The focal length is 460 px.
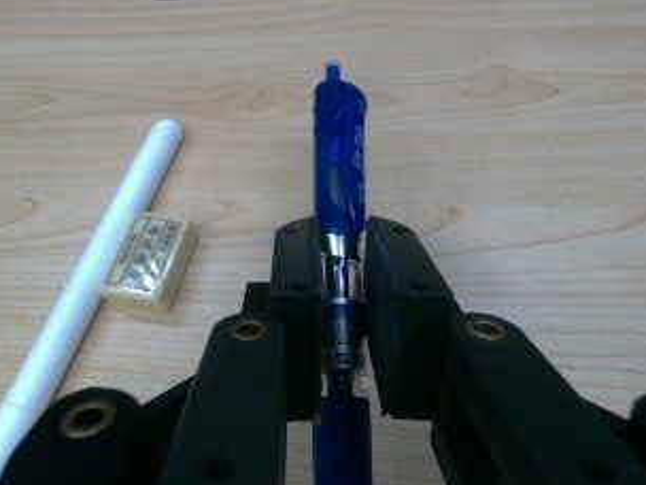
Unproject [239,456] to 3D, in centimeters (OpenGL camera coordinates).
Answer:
(-0.9, -2.3, -4.9)

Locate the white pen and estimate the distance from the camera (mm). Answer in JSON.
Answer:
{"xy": [73, 296], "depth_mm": 149}

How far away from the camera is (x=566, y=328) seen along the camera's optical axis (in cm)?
14.6

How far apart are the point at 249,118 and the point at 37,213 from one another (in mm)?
96

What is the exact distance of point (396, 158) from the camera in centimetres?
18.4

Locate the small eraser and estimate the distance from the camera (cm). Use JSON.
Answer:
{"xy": [147, 258], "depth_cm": 15.2}

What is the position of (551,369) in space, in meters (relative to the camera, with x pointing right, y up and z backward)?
(0.031, -0.017, -0.065)

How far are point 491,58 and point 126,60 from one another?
17.6 centimetres

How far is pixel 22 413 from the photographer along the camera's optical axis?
13.2cm

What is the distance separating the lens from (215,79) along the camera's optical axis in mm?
214

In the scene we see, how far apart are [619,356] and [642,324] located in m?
0.014

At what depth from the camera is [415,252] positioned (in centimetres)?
9.0

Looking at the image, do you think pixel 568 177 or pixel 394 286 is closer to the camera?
pixel 394 286

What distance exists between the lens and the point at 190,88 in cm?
21.3

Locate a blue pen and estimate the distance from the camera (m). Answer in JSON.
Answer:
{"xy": [338, 158], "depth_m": 0.111}

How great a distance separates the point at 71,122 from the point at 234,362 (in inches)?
7.51

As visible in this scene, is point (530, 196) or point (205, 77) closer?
point (530, 196)

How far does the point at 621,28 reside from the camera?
0.213 m

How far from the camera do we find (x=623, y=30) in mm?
212

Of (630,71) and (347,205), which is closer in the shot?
(347,205)
